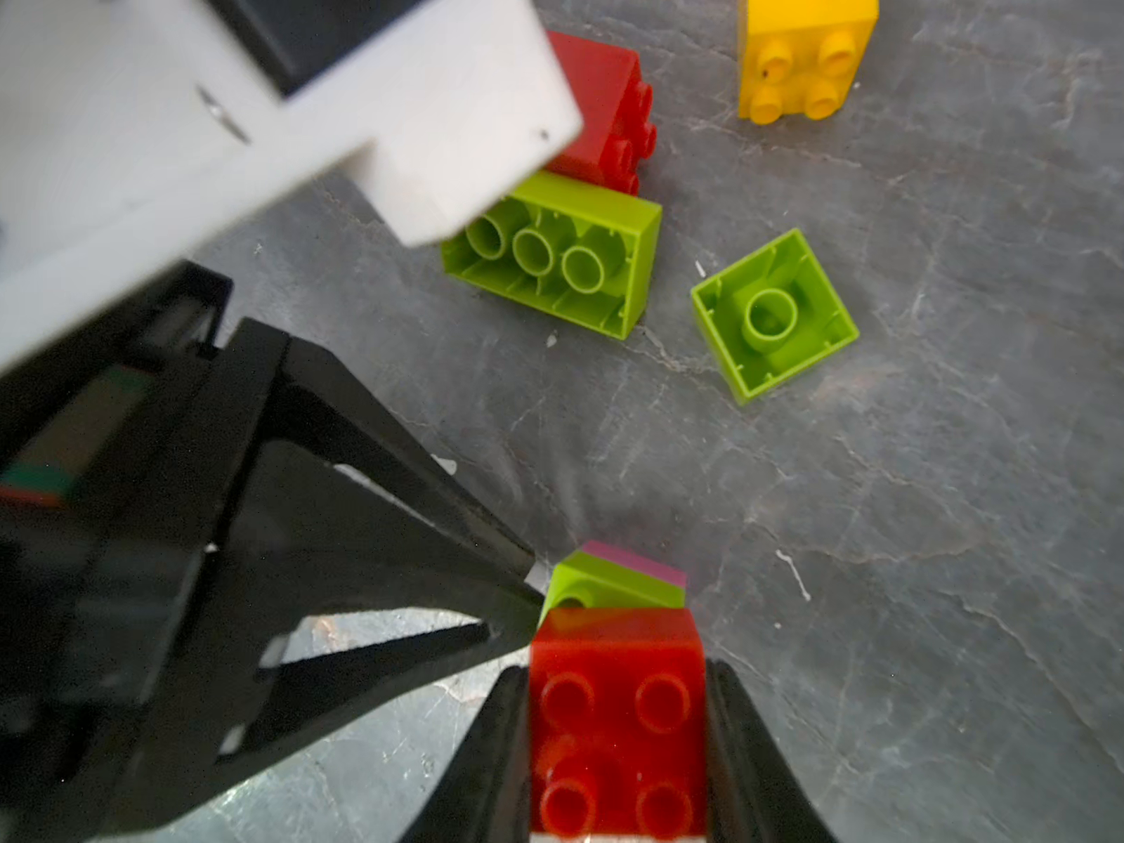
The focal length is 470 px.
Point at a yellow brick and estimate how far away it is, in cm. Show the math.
Pixel: (803, 39)
Opposite edges: (741, 62), (860, 62)
Apparent size = 860 − 741 = 119 px
Real size ≈ 3.1 cm
Depth = focal length × real size ÷ apparent size = 470 × 3.1 ÷ 119 = 12.2 cm
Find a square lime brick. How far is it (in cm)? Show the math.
Pixel: (775, 320)
Opposite edges: (738, 262), (801, 371)
Apparent size = √((801 − 738)² + (371 − 262)²) = 126 px
Real size ≈ 3.3 cm
Depth = focal length × real size ÷ apparent size = 470 × 3.3 ÷ 126 = 12.3 cm
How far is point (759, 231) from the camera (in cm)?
15.0
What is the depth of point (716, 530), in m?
0.143
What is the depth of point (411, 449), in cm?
11.1
